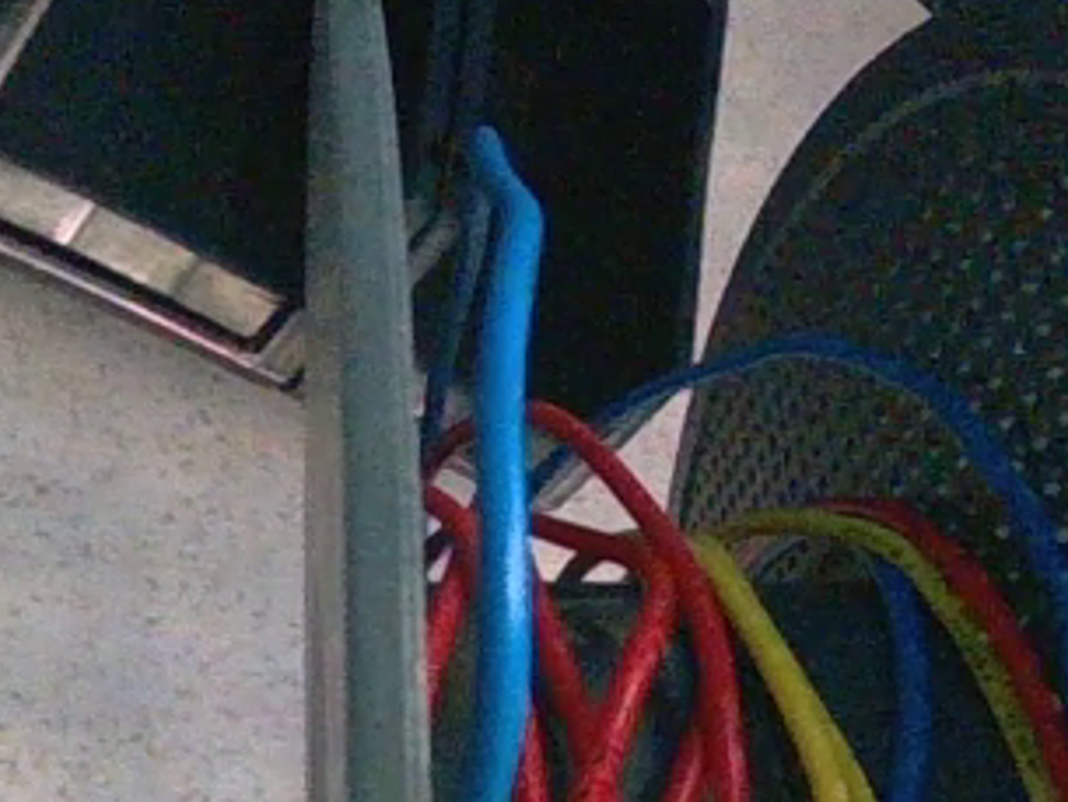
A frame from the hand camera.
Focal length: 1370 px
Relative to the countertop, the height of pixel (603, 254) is 5.0 centimetres.
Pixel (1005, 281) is 26.5 centimetres above the countertop.
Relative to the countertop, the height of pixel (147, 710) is 0.0 centimetres.
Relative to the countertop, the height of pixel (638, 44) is 5.8 centimetres.
